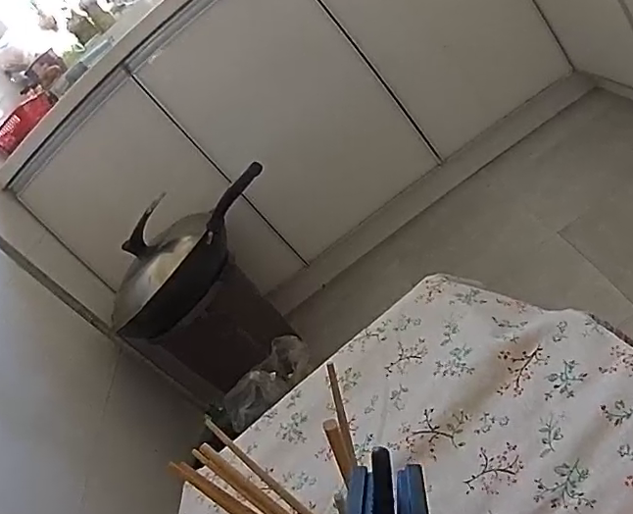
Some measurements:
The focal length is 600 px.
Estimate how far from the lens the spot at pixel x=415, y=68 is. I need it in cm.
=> Its depth is about 130.5 centimetres.
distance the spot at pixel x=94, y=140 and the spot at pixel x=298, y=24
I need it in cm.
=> They're about 51.1 centimetres apart.
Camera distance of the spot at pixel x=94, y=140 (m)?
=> Estimated at 1.284 metres.
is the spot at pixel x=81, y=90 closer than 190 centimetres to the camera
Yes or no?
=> yes
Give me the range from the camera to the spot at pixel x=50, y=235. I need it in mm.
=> Its depth is about 1360 millimetres.
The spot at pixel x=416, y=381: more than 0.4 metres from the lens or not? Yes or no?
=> yes
